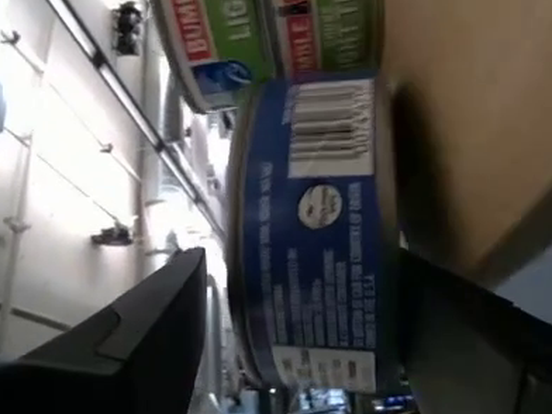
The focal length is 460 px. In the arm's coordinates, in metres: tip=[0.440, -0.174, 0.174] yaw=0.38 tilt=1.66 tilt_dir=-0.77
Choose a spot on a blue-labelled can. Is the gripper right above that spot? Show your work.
Blue-labelled can: at (314, 237)
Where the gripper would land: (435, 242)
Error right in the picture ≈ -0.015 m
Error up in the picture ≈ 0.006 m
Picture right, in the arm's axes = (cos(yaw), sin(yaw)) = (cos(0.38), sin(0.38)) = (0.929, 0.371)
Picture up, in the arm's axes = (-sin(yaw), cos(yaw)) = (-0.371, 0.929)
Move = error right * picture right + error up * picture up = -0.015 * (0.929, 0.371) + 0.006 * (-0.371, 0.929) = (-0.016, 0.000) m
Target = tip + move = (0.440, -0.174) + (-0.016, 0.000) = (0.424, -0.174) m
Length of the move = sqrt((-0.016)^2 + 0.000^2) = 0.016 m
Lined up (within 0.02 m)? 0.016 < 0.02, so yes
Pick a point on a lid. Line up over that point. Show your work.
Lid: at (238, 278)
Where the gripper would land: (435, 242)
Error right in the picture ≈ -0.008 m
Error up in the picture ≈ 0.009 m (as if seen from straight overhead; perspective puts the point's pixel below the landing spot)
Picture right, in the arm's axes = (cos(yaw), sin(yaw)) = (cos(0.38), sin(0.38)) = (0.929, 0.371)
Picture up, in the arm's axes = (-sin(yaw), cos(yaw)) = (-0.371, 0.929)
Move = error right * picture right + error up * picture up = -0.008 * (0.929, 0.371) + 0.009 * (-0.371, 0.929) = (-0.011, 0.005) m
Target = tip + move = (0.440, -0.174) + (-0.011, 0.005) = (0.429, -0.169) m
Length of the move = sqrt((-0.011)^2 + 0.005^2) = 0.012 m
Lined up already (within 0.02 m)? 0.012 < 0.02, so yes
